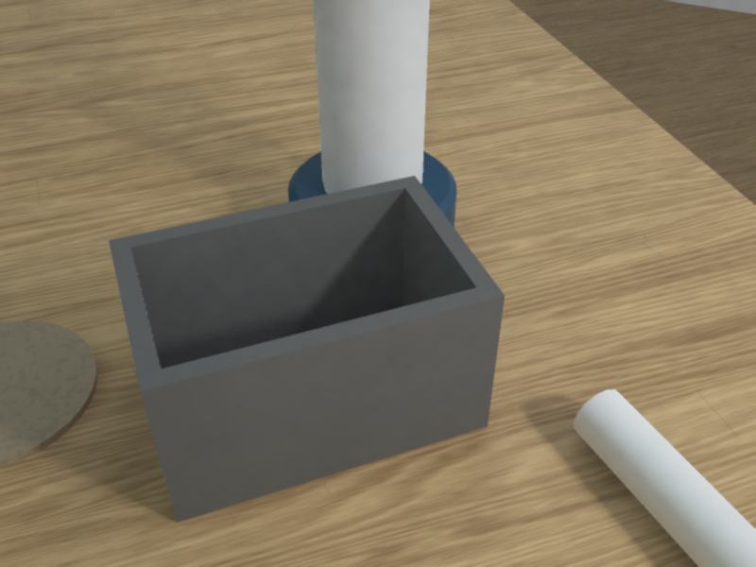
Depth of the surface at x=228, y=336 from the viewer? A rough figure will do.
Approx. 39 centimeters
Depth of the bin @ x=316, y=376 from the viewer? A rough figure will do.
Approx. 30 centimeters
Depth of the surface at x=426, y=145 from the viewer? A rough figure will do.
Approx. 55 centimeters
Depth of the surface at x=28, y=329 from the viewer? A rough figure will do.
Approx. 41 centimeters
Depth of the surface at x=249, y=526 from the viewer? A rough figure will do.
Approx. 33 centimeters
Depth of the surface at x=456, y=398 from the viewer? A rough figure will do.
Approx. 34 centimeters
